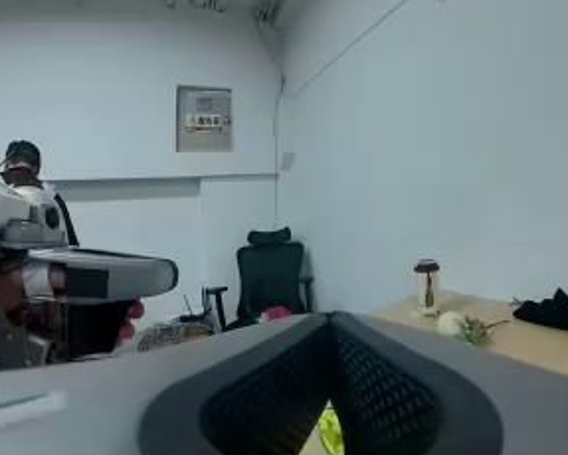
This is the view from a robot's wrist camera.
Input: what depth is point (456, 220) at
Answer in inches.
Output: 43.7
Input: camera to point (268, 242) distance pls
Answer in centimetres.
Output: 262.6
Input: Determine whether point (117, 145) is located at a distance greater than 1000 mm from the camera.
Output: yes
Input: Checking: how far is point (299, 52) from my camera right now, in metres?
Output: 2.342
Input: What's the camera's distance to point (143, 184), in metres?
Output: 2.451
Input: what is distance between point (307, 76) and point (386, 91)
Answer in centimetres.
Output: 105.0
